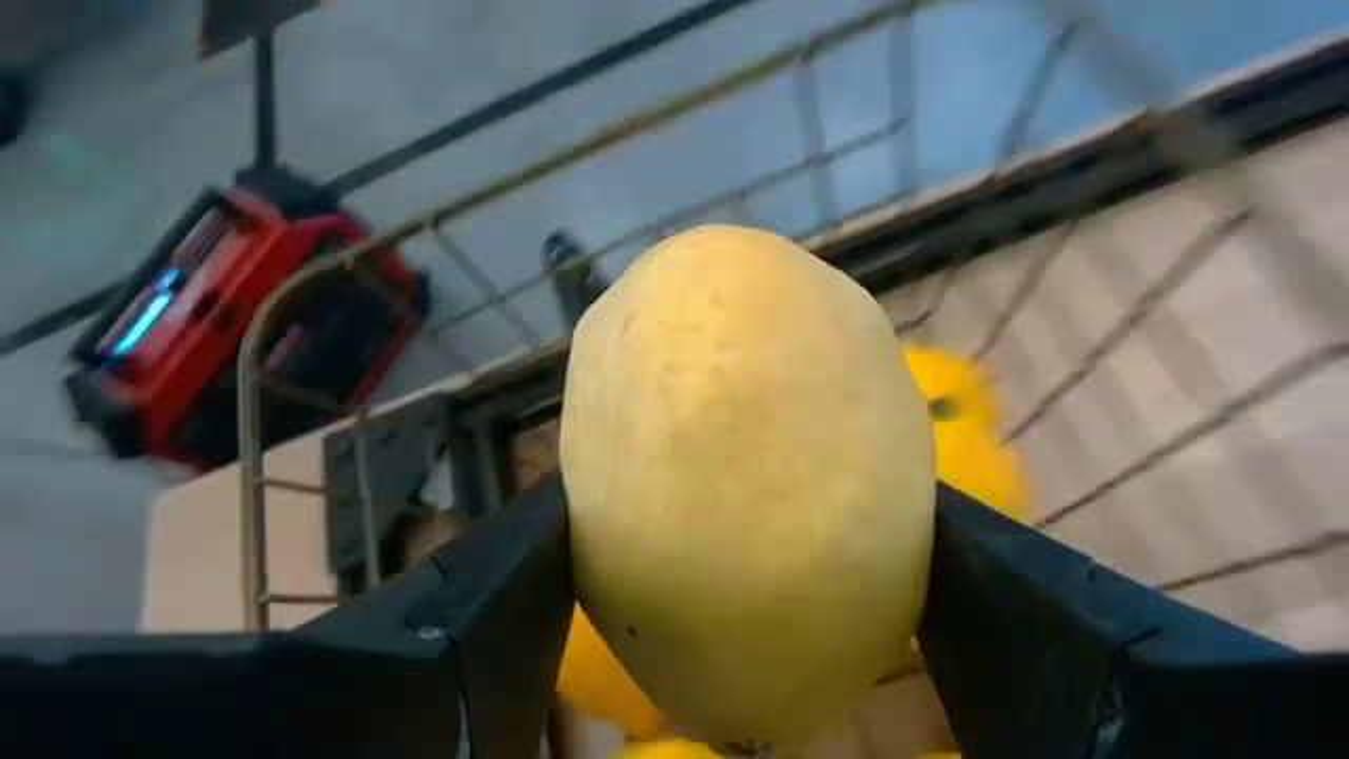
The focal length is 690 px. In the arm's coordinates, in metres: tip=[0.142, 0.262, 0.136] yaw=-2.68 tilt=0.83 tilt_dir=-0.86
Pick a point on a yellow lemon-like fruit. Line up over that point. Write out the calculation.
Yellow lemon-like fruit: pixel (751, 485)
Going straight down, the gripper lands at: (743, 504)
Gap right in the picture ≈ 0.006 m
Gap up in the picture ≈ -0.005 m, after correcting for the viewing angle (in raw pixels, the point is above the landing spot)
Picture right, in the arm's axes = (cos(yaw), sin(yaw)) = (cos(-2.68), sin(-2.68)) = (-0.895, -0.445)
Picture up, in the arm's axes = (-sin(yaw), cos(yaw)) = (0.445, -0.895)
Move = gap right × picture right + gap up × picture up = 0.006 × (-0.895, -0.445) + (-0.005) × (0.445, -0.895) = (-0.008, 0.002) m
Target = tip + move = (0.142, 0.262) + (-0.008, 0.002) = (0.134, 0.264) m
Length of the move = √((-0.008)² + 0.002²) = 0.008 m
Lined up already (within 0.02 m)? 0.008 < 0.02, so yes
